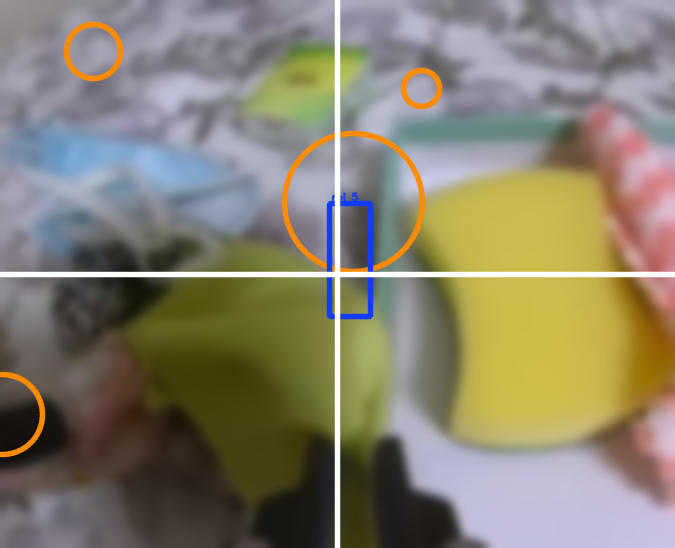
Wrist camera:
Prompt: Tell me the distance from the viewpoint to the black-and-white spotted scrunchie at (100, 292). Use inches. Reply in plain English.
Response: It's roughly 7.8 inches from the lens.

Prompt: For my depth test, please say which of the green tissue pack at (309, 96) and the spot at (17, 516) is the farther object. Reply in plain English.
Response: The green tissue pack at (309, 96) is deeper.

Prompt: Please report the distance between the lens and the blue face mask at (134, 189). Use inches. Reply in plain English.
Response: It's roughly 6.5 inches from the lens.

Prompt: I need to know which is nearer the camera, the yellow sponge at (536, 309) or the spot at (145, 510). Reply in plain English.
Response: The yellow sponge at (536, 309), by the look of it.

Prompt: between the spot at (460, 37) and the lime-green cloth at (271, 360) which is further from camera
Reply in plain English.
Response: That would be the spot at (460, 37).

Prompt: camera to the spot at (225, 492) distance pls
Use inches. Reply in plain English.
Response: About 7.1 inches.

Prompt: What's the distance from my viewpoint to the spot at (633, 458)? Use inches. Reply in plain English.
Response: About 6.0 inches from the camera.

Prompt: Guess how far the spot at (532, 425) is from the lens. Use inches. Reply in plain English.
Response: That's 5.7 inches.

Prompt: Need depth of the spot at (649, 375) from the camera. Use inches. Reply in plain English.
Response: 5.4 inches.

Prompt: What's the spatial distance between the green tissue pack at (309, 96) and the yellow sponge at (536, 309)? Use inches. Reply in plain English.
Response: About 6.4 inches apart.

